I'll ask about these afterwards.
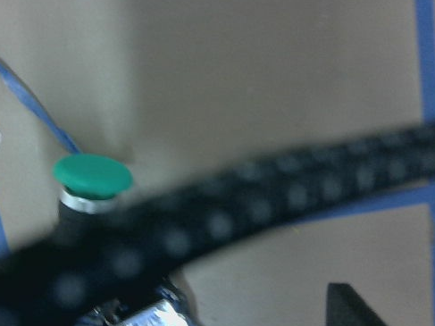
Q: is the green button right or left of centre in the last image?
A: Left
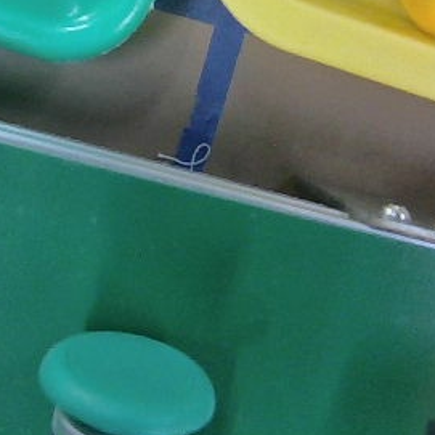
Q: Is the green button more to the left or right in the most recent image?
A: Left
